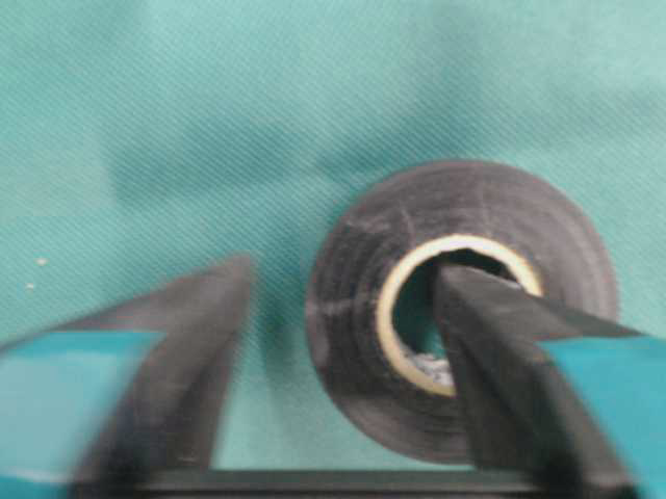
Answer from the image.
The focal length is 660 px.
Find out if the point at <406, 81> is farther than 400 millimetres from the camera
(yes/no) No
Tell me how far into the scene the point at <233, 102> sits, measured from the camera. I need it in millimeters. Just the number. 157
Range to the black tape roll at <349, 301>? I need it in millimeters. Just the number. 154
